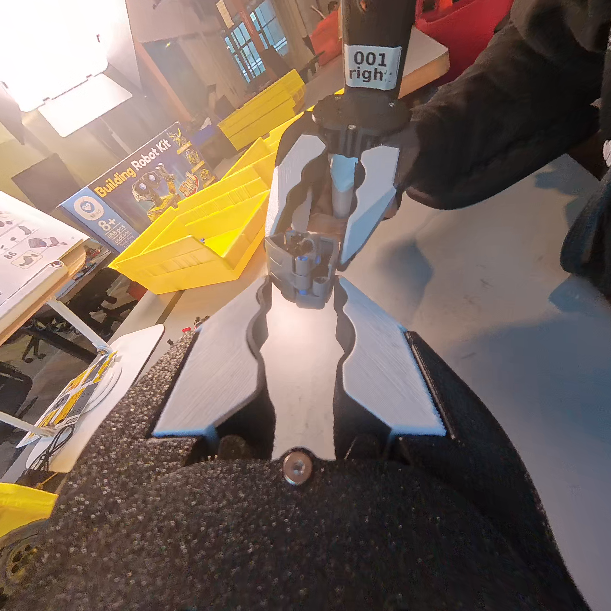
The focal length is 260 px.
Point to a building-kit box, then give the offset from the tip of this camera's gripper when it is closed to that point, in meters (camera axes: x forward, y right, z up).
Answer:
(142, 195), offset (0.430, -0.371, 0.236)

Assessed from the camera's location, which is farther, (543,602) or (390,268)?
(390,268)

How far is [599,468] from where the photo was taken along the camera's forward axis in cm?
12.3

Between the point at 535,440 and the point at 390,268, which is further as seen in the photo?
the point at 390,268

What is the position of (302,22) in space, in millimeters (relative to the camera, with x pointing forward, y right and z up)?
(3886, -51, 4291)

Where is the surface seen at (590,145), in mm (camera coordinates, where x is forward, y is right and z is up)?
(250, 277, 156)

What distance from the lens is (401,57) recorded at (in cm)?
17.7

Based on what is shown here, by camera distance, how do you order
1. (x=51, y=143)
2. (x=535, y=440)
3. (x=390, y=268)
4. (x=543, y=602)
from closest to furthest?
(x=543, y=602), (x=535, y=440), (x=390, y=268), (x=51, y=143)

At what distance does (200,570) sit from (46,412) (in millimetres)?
643

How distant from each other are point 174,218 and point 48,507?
58.8 centimetres

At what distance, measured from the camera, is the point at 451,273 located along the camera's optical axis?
23.6 cm

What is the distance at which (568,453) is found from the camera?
0.13 meters

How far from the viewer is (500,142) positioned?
0.26m

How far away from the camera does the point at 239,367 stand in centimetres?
7.9

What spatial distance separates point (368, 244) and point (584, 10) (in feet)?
0.76

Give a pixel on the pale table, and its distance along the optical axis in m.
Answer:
[463, 297], 0.215 m

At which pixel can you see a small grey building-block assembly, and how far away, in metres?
(297, 264), 0.123 metres

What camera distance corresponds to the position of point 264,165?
1.547ft

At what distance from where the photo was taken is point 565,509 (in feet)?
0.39

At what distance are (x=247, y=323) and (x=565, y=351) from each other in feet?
0.63
